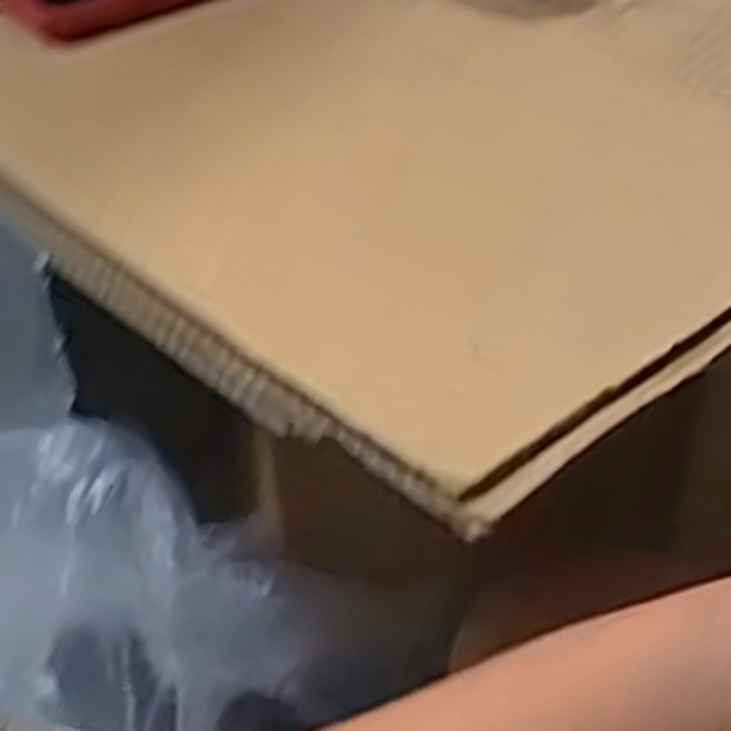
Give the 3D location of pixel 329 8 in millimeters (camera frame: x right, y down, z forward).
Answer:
(-17, -168, 629)

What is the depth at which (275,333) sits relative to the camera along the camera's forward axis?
717mm

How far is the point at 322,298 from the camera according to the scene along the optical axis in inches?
27.57

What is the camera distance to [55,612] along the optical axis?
0.879 m

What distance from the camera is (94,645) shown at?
874mm

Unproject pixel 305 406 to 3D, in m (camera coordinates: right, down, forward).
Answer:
(-0.019, 0.013, 0.424)

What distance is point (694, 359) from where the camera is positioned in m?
0.432

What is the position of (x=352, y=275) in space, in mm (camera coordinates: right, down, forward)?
(-6, -46, 684)

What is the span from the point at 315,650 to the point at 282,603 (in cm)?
5.1

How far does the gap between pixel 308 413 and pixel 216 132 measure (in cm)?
26.4

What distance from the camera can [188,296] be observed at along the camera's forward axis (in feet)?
2.328

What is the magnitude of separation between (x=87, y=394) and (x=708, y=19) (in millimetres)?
472

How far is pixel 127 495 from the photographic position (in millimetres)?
805

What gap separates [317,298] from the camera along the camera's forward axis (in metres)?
0.700

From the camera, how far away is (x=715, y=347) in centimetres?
44.0

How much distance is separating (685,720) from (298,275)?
15.75 inches
